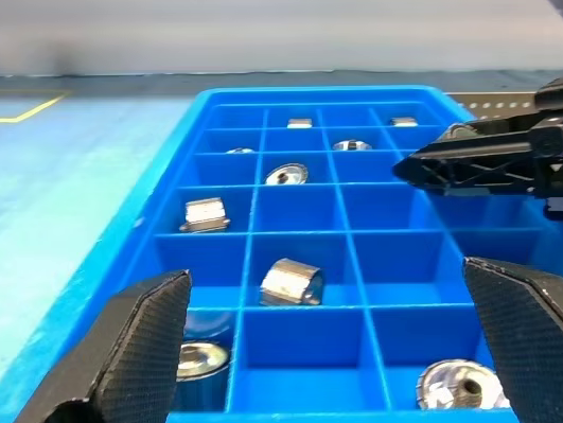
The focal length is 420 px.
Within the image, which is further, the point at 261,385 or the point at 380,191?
the point at 380,191

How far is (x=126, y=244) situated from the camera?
18.6 cm

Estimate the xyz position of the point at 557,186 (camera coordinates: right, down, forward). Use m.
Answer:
(0.120, -0.011, 0.178)

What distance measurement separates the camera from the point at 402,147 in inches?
14.34

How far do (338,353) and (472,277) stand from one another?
95mm

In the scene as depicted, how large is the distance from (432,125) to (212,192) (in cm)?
21.7

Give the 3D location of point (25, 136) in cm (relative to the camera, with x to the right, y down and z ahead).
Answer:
(-30.1, -8.9, 49.8)

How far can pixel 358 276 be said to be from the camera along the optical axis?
0.619ft

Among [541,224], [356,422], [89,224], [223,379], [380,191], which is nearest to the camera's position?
[356,422]

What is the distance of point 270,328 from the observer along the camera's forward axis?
0.574 feet

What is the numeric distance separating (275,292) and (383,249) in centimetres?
6.9

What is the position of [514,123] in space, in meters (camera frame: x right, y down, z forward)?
(0.118, -0.045, 0.209)

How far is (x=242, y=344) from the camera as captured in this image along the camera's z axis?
16.8cm

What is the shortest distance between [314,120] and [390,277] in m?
0.22

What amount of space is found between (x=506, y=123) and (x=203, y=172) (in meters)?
0.21

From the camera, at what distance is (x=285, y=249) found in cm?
22.2

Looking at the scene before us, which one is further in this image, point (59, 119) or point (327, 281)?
point (59, 119)

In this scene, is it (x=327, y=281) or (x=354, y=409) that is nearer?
(x=354, y=409)

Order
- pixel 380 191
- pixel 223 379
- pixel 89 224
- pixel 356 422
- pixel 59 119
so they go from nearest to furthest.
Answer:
pixel 356 422
pixel 223 379
pixel 380 191
pixel 89 224
pixel 59 119

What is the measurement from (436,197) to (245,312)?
142 millimetres

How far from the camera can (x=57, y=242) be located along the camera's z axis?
0.984ft

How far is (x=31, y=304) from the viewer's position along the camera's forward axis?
0.798 ft

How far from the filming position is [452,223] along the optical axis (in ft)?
0.84
